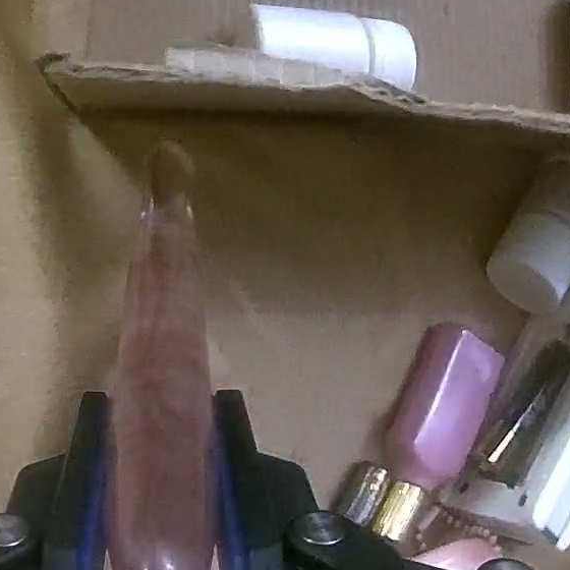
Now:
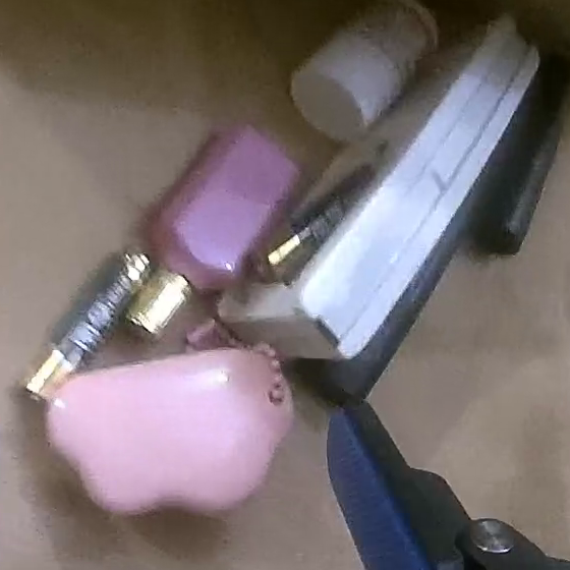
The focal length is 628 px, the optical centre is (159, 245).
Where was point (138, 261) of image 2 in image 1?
[378, 475]
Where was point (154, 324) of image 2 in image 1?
[394, 525]
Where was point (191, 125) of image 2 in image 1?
[406, 324]
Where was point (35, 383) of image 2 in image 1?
out of view
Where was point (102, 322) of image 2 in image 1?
hidden
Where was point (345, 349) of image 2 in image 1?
[561, 543]
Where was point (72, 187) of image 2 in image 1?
[312, 411]
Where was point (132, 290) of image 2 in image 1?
[376, 504]
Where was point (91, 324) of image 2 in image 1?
hidden
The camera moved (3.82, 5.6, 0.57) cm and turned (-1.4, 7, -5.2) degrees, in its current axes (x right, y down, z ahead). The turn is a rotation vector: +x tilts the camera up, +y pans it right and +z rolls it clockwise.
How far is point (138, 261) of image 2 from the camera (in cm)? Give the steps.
Same point in image 1: (378, 475)
Lens distortion: too large to triangulate
Estimated depth ≈ 15.2 cm
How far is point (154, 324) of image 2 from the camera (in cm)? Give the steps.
Same point in image 1: (394, 525)
Lens distortion: too large to triangulate
Estimated depth ≈ 14.7 cm
